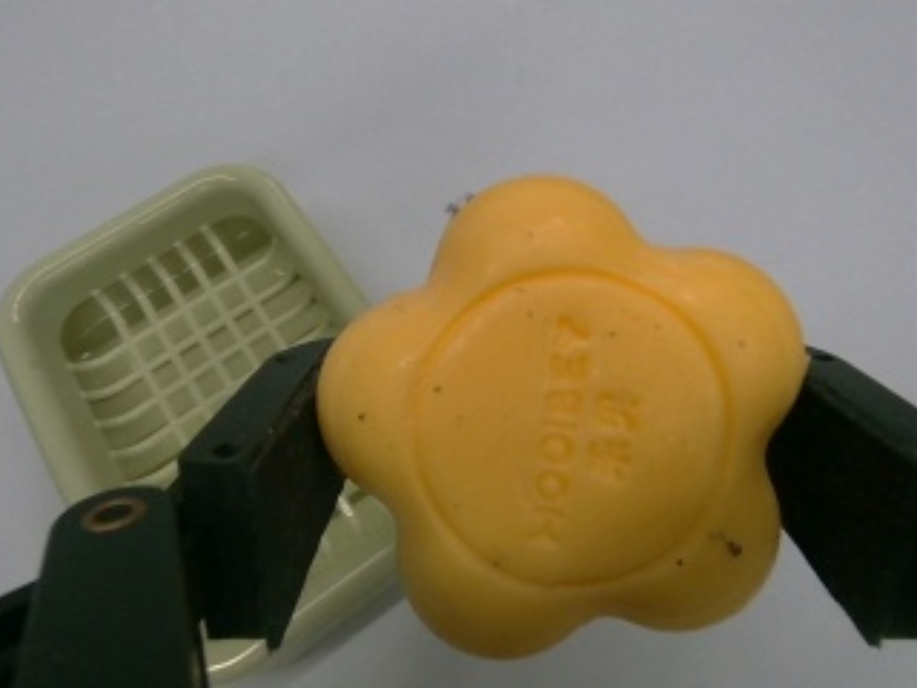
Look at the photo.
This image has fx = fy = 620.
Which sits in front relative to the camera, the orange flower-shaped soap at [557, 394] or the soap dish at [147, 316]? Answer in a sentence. In this photo, of the orange flower-shaped soap at [557, 394] and the soap dish at [147, 316], the one closer to the camera is the orange flower-shaped soap.
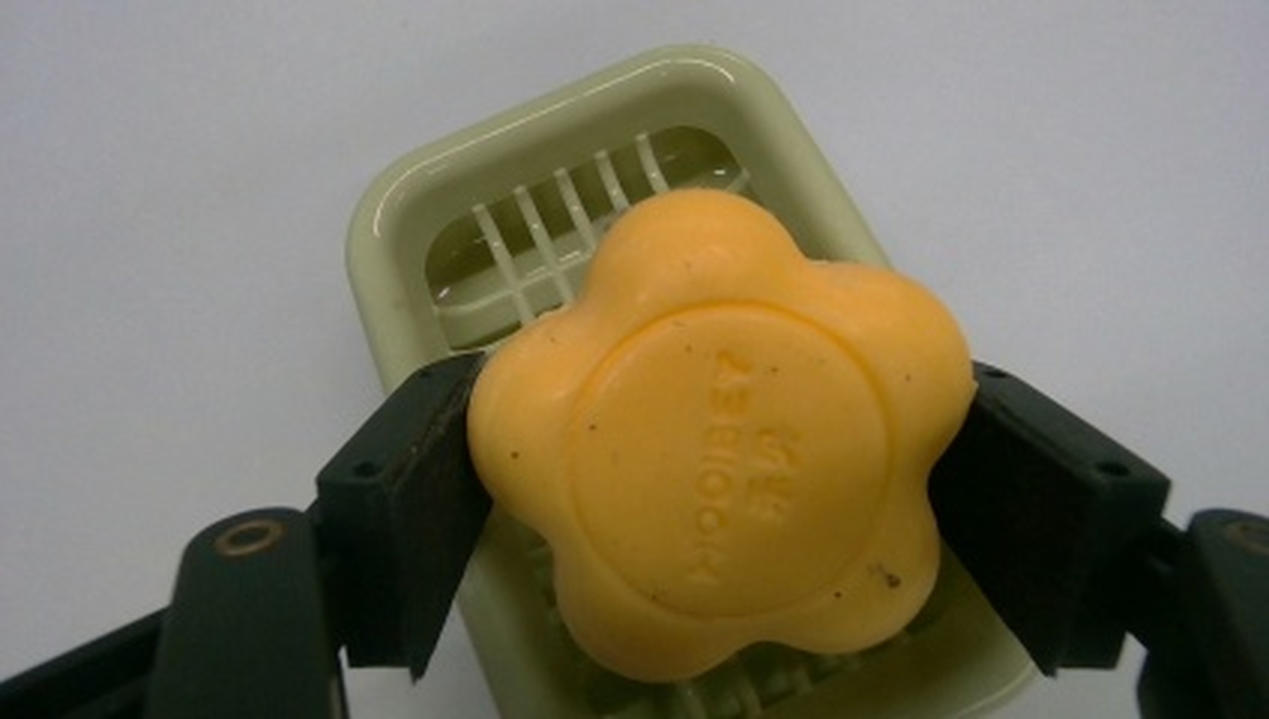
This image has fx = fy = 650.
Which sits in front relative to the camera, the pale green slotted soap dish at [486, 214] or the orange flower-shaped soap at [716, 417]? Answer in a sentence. In this photo, of the pale green slotted soap dish at [486, 214] and the orange flower-shaped soap at [716, 417], the one closer to the camera is the orange flower-shaped soap.
